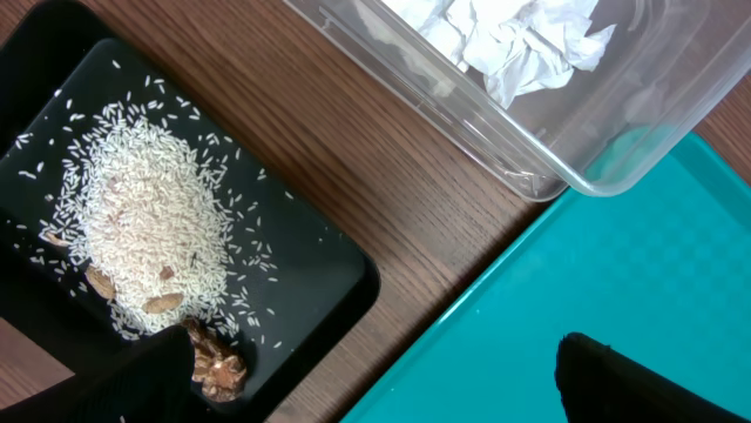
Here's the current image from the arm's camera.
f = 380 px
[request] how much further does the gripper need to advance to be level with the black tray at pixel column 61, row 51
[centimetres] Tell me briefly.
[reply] 20.1 cm more.
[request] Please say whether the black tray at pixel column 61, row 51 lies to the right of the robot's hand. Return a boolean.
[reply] False
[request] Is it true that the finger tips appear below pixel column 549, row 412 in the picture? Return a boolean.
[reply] False.
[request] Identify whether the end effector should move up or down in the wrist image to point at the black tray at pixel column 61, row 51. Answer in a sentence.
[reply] Shift up.
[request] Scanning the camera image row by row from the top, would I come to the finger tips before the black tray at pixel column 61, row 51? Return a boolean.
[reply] False.
